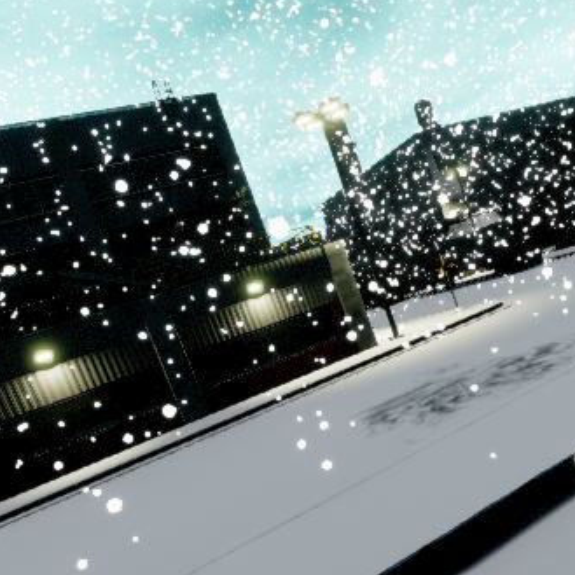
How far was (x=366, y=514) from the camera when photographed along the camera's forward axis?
6454 millimetres

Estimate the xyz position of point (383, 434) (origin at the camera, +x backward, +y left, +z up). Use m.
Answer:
(-10.76, -1.94, -2.97)

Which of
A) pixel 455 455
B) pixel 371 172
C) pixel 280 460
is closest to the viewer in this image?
pixel 455 455

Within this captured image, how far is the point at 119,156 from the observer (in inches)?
1215

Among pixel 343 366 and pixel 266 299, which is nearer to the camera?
pixel 343 366

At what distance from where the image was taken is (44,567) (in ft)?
34.1

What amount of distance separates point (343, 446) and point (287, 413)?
642cm

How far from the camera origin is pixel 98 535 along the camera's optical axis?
441 inches

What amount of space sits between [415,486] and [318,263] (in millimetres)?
18277

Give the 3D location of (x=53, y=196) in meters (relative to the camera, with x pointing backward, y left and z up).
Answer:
(-29.61, 10.95, 3.98)

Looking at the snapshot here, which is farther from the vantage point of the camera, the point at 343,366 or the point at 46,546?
the point at 343,366

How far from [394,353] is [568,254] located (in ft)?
79.2

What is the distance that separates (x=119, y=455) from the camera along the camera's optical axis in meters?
19.6

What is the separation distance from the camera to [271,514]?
854 centimetres

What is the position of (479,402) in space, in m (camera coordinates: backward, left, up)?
(-10.41, -3.79, -2.27)

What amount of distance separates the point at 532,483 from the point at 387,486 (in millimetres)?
2064

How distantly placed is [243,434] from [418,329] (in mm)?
11327

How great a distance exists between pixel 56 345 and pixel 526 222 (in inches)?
1355

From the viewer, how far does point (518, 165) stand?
61.3 m

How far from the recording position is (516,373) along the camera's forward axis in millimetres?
11657

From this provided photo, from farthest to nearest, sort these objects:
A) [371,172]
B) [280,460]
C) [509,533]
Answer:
[371,172]
[280,460]
[509,533]

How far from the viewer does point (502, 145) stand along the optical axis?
61056 millimetres
